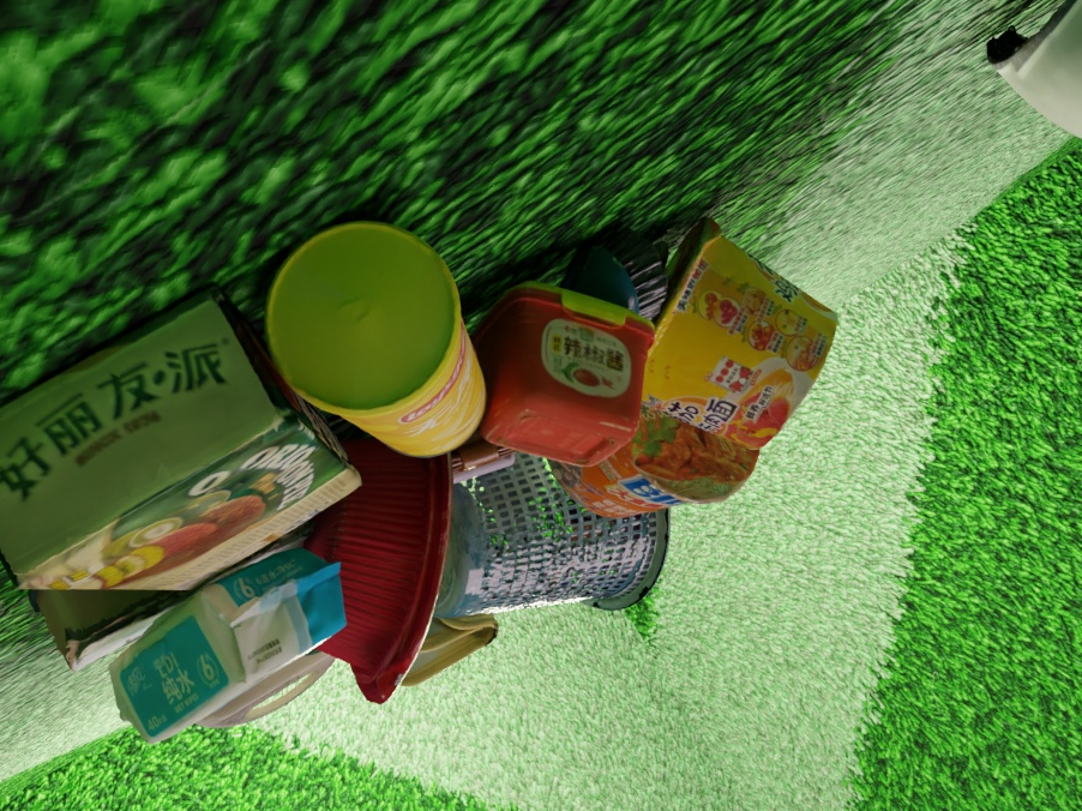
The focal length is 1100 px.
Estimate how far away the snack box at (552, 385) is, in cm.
61.4
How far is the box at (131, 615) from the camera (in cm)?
69.5
